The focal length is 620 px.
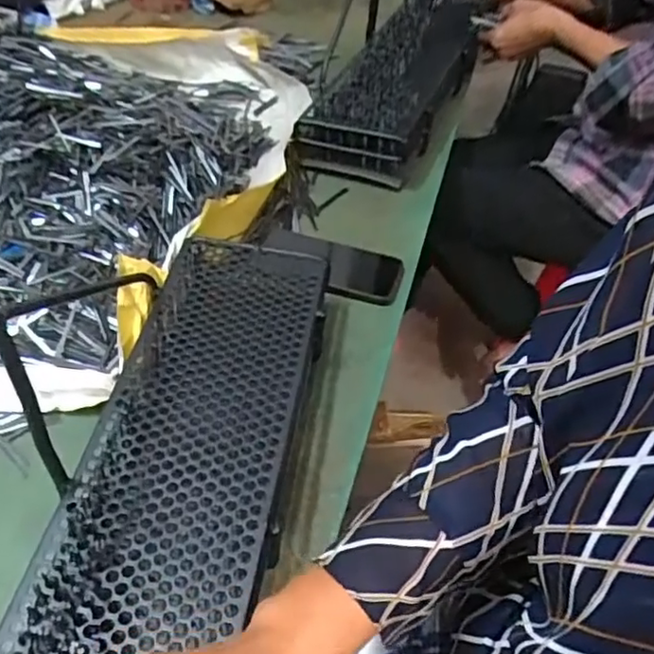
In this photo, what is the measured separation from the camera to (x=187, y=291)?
22.51 inches

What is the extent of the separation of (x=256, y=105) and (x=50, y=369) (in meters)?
0.61

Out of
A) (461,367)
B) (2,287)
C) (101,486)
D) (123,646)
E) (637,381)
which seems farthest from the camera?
(461,367)

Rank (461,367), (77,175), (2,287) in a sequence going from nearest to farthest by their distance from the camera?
(2,287) < (77,175) < (461,367)

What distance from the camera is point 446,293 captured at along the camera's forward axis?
53.44 inches

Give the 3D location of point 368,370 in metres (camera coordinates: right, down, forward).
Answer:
(0.038, 0.043, 0.611)

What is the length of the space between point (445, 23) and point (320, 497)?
35.21 inches

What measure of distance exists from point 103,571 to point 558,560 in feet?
0.86

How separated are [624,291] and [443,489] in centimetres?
13.7

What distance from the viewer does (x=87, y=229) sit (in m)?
0.70

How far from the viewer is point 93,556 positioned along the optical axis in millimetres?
374

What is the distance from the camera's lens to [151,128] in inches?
32.27

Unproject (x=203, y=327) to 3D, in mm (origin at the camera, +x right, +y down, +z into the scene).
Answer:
(-109, 1, 538)

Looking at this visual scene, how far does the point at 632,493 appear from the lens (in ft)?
0.91

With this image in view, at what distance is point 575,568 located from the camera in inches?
11.66

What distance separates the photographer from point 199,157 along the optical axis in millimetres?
804

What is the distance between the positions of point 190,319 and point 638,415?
36.6 centimetres

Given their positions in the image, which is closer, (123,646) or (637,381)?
(637,381)

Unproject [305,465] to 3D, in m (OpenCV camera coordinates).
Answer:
(-0.020, 0.118, 0.523)

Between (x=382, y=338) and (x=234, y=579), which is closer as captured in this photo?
(x=234, y=579)

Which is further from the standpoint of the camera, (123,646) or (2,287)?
(2,287)

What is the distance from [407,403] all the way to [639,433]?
4.134ft

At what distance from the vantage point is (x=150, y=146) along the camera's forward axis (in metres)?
0.79
